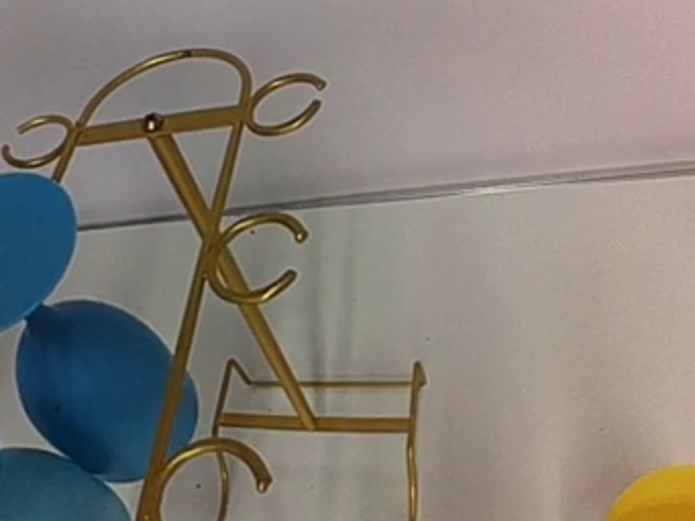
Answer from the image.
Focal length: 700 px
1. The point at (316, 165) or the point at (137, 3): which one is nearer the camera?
point at (137, 3)
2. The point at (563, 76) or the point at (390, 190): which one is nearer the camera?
point at (563, 76)
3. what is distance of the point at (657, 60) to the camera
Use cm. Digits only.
57.2
